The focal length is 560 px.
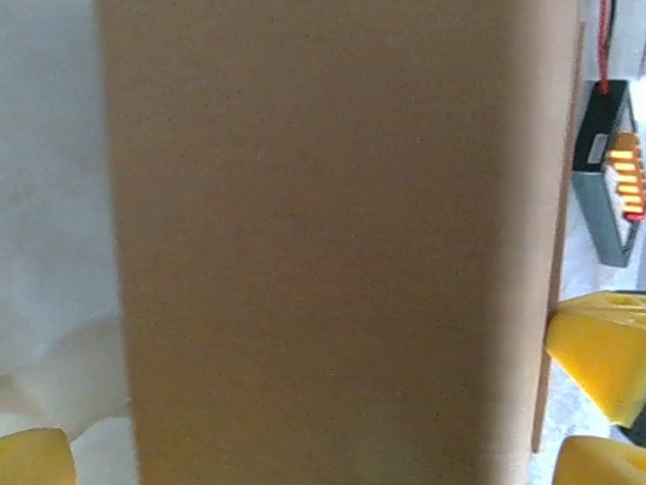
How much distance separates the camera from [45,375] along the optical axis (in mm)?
110

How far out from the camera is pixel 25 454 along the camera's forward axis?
0.259ft

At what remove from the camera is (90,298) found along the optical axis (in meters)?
0.115

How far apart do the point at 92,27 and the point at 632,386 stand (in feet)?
0.582

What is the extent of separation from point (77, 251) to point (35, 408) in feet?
0.107

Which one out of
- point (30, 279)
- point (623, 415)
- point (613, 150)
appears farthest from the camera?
point (613, 150)

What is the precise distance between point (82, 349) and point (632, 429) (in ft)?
0.533

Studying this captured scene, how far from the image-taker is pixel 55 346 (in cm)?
11.1

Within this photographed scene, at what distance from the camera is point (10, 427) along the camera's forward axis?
0.348 ft

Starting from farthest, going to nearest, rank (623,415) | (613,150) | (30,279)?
1. (613,150)
2. (623,415)
3. (30,279)

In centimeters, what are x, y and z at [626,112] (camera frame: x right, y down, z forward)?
(19.2, -8.2, 36.0)

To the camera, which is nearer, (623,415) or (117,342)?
(117,342)

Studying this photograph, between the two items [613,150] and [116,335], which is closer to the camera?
[116,335]

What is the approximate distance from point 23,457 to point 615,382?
0.553 feet

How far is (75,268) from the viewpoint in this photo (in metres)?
0.112

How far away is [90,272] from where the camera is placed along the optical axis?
4.52 inches

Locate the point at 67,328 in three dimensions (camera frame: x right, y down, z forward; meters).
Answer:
(-0.052, 0.017, 0.112)

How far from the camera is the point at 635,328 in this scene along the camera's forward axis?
0.176 meters

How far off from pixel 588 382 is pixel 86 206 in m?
0.162

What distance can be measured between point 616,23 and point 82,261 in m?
0.389

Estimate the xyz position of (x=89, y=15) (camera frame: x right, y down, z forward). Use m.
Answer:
(-0.045, -0.043, 0.107)

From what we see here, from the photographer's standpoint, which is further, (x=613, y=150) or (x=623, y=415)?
(x=613, y=150)

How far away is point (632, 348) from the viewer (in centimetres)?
17.6
